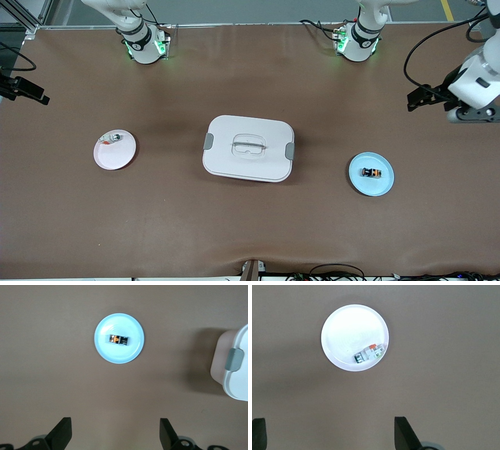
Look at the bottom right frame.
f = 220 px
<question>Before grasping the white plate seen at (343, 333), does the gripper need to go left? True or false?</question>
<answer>False.</answer>
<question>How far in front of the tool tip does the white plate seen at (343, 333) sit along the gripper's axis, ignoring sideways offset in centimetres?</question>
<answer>Roughly 44.7 cm.</answer>
